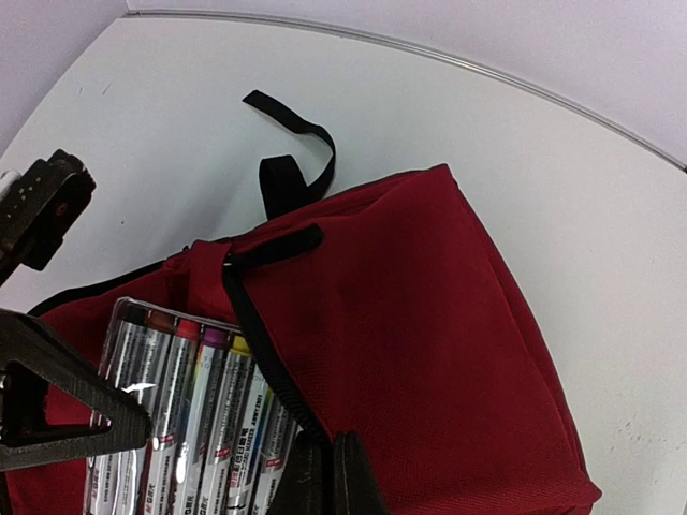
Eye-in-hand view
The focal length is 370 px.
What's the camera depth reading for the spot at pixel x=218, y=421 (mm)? Around 141 mm.
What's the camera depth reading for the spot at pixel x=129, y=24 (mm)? Around 528 mm.
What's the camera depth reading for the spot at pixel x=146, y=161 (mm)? Around 401 mm.
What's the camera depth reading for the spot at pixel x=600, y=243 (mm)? Around 360 mm.
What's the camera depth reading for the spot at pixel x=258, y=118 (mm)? Around 419 mm.
